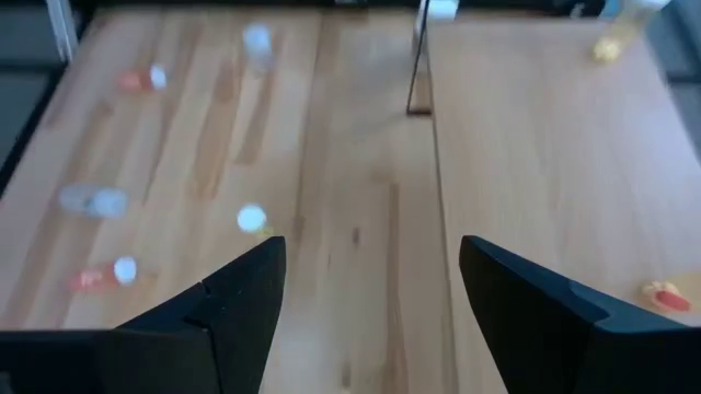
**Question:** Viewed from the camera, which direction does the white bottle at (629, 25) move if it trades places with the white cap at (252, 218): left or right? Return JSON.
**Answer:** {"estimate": "left"}

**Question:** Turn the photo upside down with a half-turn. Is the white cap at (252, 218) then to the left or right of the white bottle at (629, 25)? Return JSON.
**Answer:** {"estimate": "right"}

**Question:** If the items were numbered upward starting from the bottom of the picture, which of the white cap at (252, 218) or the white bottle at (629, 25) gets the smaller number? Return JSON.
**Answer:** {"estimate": "the white cap"}

